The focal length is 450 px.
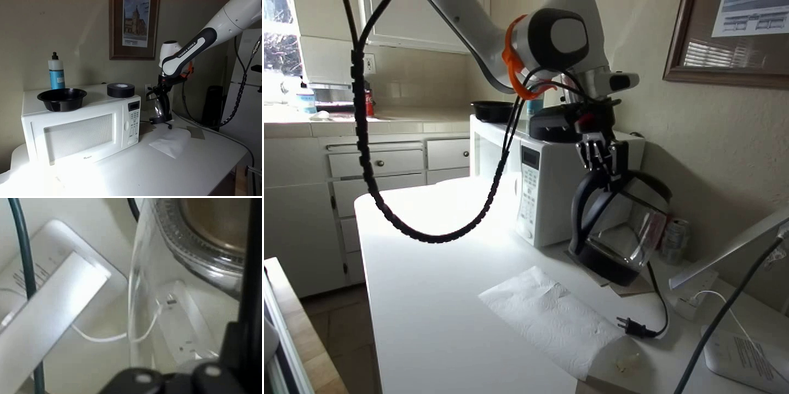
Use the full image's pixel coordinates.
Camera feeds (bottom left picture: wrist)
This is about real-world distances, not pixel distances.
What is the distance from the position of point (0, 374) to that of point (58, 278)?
77 mm

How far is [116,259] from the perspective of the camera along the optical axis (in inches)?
19.57

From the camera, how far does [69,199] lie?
0.478m

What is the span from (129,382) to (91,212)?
376 mm

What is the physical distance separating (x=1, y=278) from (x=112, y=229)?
0.171 m

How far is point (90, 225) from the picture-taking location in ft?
1.595

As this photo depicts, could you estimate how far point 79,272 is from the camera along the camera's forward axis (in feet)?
1.128

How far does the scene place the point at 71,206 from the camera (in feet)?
1.581

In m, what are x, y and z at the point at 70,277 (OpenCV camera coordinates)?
(-0.043, -0.014, 0.341)

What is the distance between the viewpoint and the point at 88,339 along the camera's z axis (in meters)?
0.589

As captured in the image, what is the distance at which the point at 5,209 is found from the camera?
51.6 centimetres

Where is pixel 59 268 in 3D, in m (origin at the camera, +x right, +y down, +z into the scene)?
(-0.050, -0.020, 0.340)

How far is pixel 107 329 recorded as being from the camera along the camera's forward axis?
0.562m
